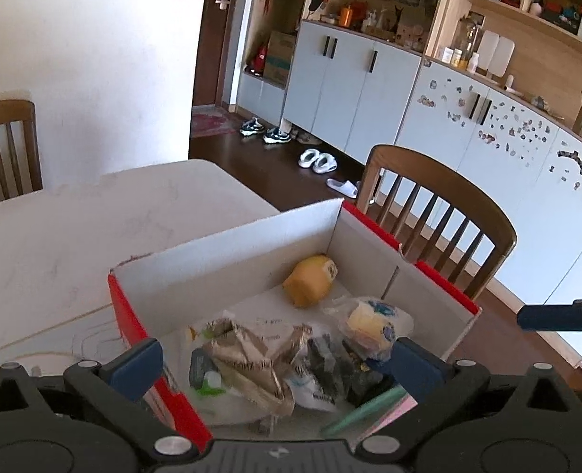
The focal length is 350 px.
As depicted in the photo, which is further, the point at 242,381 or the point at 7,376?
the point at 242,381

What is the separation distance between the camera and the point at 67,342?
1.007ft

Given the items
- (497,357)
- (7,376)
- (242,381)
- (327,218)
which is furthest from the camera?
(497,357)

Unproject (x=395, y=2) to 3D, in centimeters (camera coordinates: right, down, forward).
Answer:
(73.0, -161.6, 197.8)

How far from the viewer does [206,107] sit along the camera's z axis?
306.3 centimetres

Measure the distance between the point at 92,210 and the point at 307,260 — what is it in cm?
33.3

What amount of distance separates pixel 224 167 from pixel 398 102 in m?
1.164

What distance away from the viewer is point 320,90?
2.317m

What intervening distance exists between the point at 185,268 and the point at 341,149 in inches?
85.82

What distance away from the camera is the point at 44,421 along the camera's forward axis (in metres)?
0.054

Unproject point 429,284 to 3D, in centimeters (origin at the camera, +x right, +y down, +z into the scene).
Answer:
(14.7, 4.9, 35.5)

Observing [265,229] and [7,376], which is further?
[265,229]

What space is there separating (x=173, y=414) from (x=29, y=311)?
242 mm

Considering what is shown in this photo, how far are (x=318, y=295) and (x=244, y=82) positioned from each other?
291.4 centimetres

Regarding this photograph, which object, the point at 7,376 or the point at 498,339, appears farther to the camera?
the point at 498,339

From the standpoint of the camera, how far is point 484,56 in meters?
1.649

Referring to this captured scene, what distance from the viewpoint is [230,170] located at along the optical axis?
224.6cm

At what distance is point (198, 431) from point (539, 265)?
189.8 centimetres

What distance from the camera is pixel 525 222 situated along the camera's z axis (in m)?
1.528

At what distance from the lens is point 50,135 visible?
96.1 cm

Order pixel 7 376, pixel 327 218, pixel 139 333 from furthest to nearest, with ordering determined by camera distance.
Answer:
pixel 327 218, pixel 139 333, pixel 7 376

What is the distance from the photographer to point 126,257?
423mm

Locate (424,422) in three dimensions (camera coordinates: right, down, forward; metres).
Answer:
(0.029, 0.039, 0.064)
